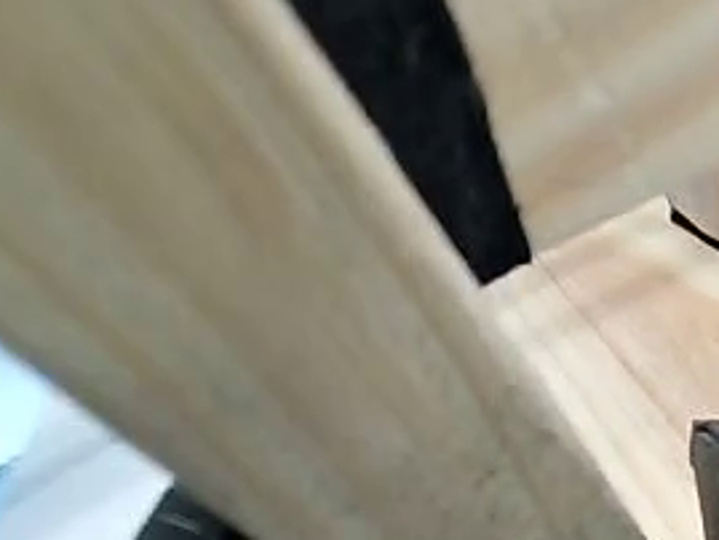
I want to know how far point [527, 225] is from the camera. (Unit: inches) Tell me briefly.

Looking through the camera, point [527, 225] is about 2.7 inches away.

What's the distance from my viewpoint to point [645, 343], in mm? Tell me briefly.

Point [645, 343] has a depth from the camera of 238 millimetres.

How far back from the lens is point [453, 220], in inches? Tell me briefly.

Along the camera's viewing axis, point [453, 220] is 2.7 inches out.

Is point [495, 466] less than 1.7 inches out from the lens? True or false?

false

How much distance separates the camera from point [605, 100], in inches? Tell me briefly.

Along the camera's viewing axis, point [605, 100] is 2.7 inches out.

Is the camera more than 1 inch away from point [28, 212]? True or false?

true

